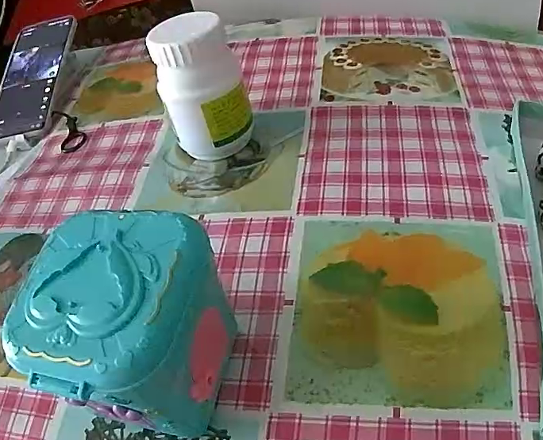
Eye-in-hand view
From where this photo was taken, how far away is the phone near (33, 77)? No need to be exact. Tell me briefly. Estimated at 18 inches.
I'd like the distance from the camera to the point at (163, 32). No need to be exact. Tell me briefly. The depth is 12 inches.
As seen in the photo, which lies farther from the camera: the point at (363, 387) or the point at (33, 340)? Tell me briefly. The point at (363, 387) is further.
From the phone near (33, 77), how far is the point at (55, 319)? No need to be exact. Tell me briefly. About 15 inches.
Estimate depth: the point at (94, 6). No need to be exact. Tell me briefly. Depth: 24 inches.
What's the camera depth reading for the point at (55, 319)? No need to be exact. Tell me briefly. Maybe 7 inches.
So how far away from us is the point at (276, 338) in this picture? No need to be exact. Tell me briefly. 10 inches, roughly.
